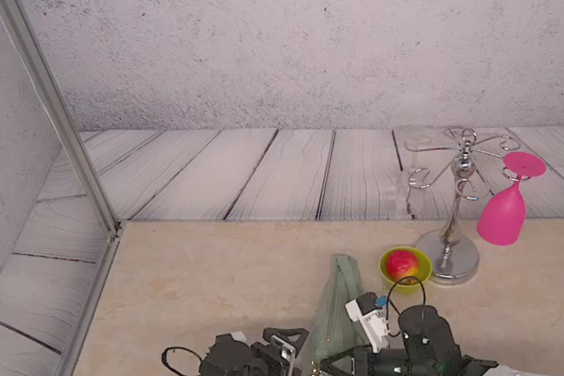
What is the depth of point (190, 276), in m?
1.141
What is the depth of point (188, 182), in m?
1.190
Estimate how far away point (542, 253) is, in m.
1.181
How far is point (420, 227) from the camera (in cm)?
123.5
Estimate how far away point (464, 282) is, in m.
1.117
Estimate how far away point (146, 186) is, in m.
1.197
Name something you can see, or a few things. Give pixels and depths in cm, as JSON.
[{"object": "silver glass rack stand", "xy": [451, 257], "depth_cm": 114.8}, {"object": "pink wine glass", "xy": [500, 221], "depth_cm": 99.2}, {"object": "green bowl", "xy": [405, 269], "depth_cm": 106.6}, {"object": "red apple", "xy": [403, 267], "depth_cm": 106.7}]
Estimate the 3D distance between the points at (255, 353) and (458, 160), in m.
0.510
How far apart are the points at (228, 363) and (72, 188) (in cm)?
68.4
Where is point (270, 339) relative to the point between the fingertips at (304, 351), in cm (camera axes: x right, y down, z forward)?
-4.9, -3.4, -8.0
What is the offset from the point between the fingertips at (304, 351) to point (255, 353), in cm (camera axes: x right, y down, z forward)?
-7.2, -1.1, -7.9
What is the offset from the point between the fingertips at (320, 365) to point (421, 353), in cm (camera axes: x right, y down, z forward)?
14.0, -4.2, -12.8
